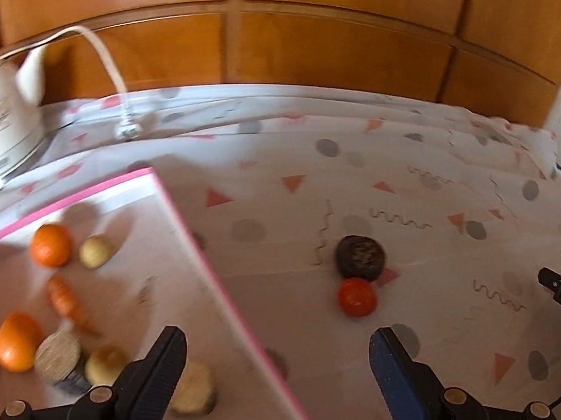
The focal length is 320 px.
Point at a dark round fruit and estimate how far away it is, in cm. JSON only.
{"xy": [361, 258], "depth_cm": 24.1}
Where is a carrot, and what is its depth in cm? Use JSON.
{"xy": [66, 304], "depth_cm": 18.8}
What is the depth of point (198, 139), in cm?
33.2
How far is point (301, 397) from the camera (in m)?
0.182
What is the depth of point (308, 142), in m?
0.374
